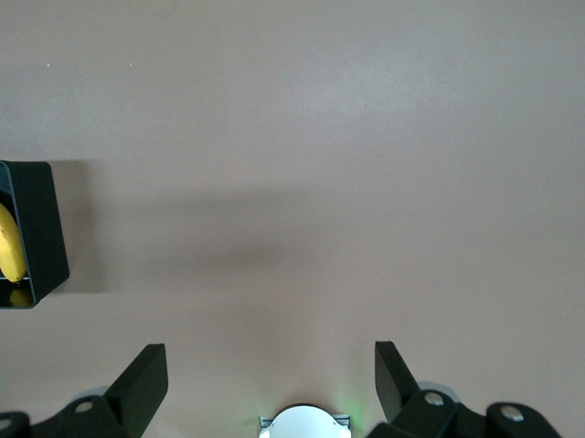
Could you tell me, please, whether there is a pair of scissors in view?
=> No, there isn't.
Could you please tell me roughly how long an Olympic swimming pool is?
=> 50 metres
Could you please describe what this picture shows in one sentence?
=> A mostly bare, pale grey surface is seen from above, with a dark box holding a yellow banana-like object at the left edge and black gripper parts along the bottom.
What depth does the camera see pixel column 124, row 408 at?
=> 114 mm.
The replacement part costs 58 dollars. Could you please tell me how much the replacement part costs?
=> 58 dollars
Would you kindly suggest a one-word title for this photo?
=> Workspace
